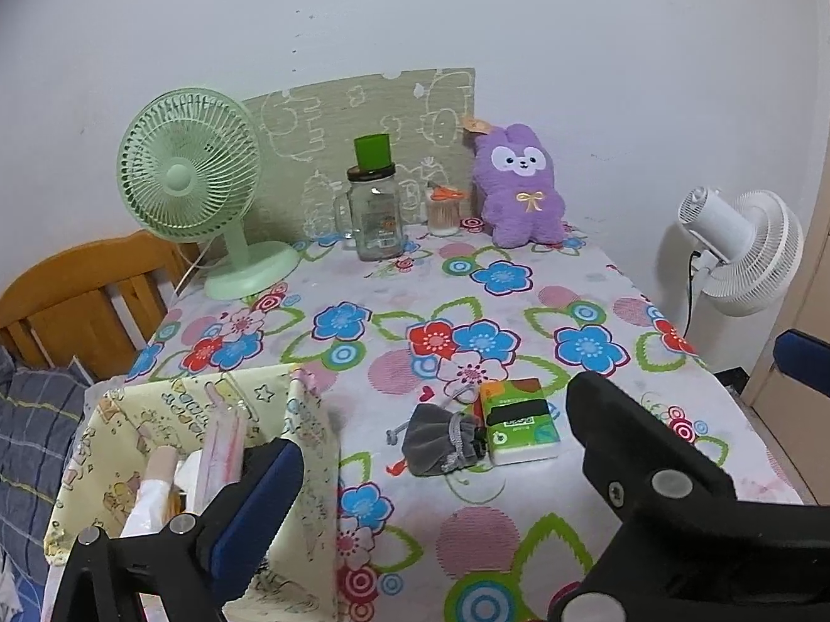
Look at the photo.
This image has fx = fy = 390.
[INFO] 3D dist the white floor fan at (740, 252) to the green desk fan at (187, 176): 92.6 centimeters
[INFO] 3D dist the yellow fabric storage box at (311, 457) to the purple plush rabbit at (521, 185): 49.5 centimeters
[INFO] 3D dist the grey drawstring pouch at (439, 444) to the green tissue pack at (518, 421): 6.3 centimeters
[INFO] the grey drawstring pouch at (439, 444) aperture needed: 6.3 centimeters
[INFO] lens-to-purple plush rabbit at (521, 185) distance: 56.2 centimeters
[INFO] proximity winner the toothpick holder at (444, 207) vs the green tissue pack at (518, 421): The green tissue pack
